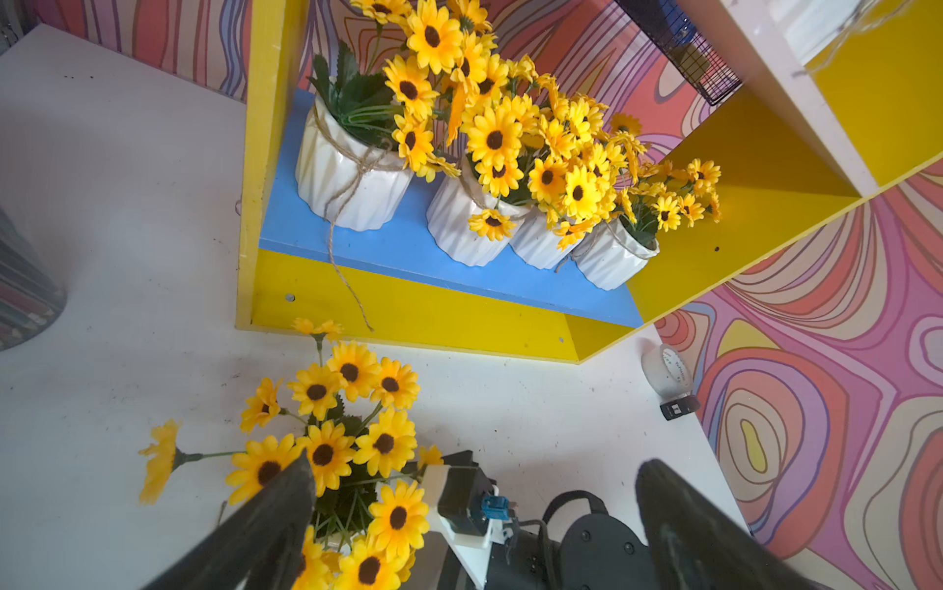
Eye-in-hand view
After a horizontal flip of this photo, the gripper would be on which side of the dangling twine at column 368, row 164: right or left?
Left.
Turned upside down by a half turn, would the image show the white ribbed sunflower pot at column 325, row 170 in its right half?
Yes.
